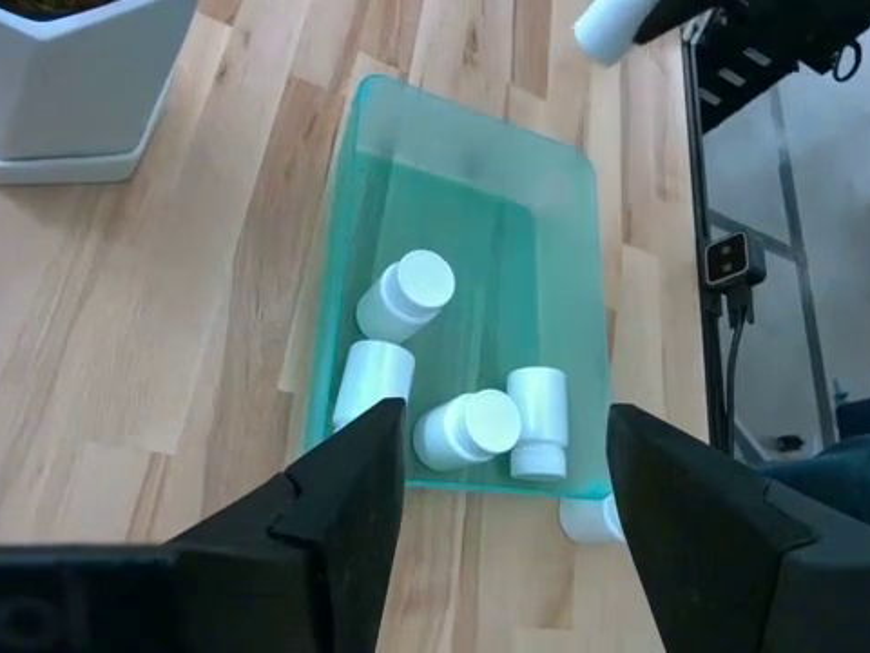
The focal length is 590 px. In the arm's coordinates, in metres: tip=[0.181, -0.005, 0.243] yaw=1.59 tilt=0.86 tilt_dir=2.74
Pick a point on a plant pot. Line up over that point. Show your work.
Plant pot: at (37, 93)
Where the gripper would land: (286, 536)
Gap right in the image ≈ -0.142 m
Gap up in the image ≈ 0.168 m
Image right, in the arm's axes = (cos(yaw), sin(yaw)) = (cos(1.59), sin(1.59)) = (-0.019, 1.000)
Image up, in the arm's axes = (-sin(yaw), cos(yaw)) = (-1.000, -0.019)
Move = gap right * image right + gap up * image up = -0.142 * (-0.019, 1.000) + 0.168 * (-1.000, -0.019) = (-0.165, -0.145) m
New position = tip + move = (0.181, -0.005) + (-0.165, -0.145) = (0.016, -0.150) m
Distance to move = sqrt((-0.165)^2 + (-0.145)^2) = 0.220 m
Lined up before the move (within 0.02 m)? 0.220 >= 0.02, so no
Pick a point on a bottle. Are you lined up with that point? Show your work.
Bottle: at (408, 296)
Where the gripper would land: (286, 536)
Gap right in the image ≈ 0.041 m
Gap up in the image ≈ 0.123 m
Image right, in the arm's axes = (cos(yaw), sin(yaw)) = (cos(1.59), sin(1.59)) = (-0.019, 1.000)
Image up, in the arm's axes = (-sin(yaw), cos(yaw)) = (-1.000, -0.019)
Move = gap right * image right + gap up * image up = 0.041 * (-0.019, 1.000) + 0.123 * (-1.000, -0.019) = (-0.124, 0.039) m
New position = tip + move = (0.181, -0.005) + (-0.124, 0.039) = (0.057, 0.034) m
Distance to move = sqrt((-0.124)^2 + 0.039^2) = 0.130 m
Lined up (within 0.02 m)? 0.130 >= 0.02, so no
